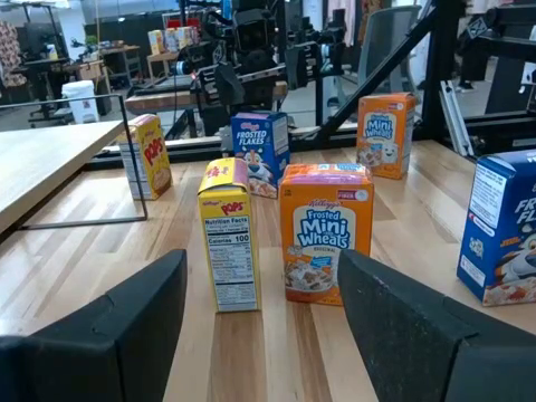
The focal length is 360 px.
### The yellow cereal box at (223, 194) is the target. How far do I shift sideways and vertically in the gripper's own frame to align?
You'd move 0.8 inches left and 1.4 inches down.

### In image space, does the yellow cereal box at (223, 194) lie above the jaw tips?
Yes.

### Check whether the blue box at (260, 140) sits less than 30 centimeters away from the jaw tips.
No.

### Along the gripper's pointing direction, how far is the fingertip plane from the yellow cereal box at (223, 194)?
6.9 inches ahead.

